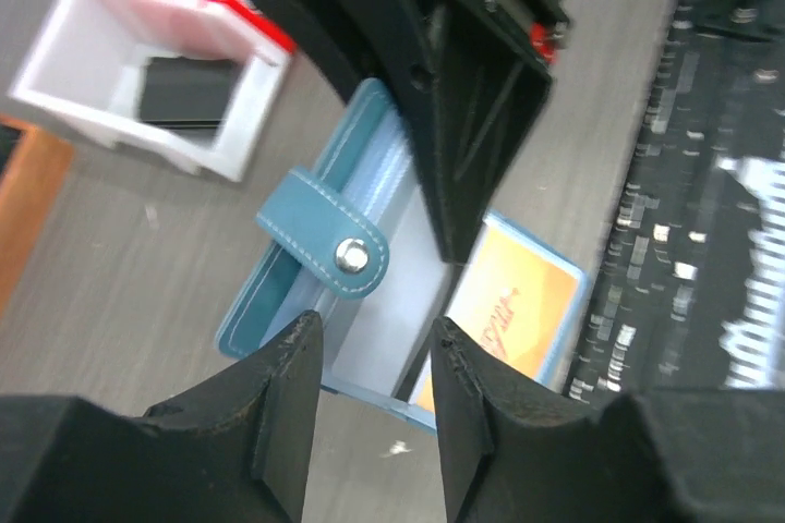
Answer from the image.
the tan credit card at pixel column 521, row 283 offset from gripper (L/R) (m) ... 0.065 to the right
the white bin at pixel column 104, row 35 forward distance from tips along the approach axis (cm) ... 34.6
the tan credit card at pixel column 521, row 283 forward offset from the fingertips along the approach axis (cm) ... 4.7
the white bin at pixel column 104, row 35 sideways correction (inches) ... 9.7 to the left
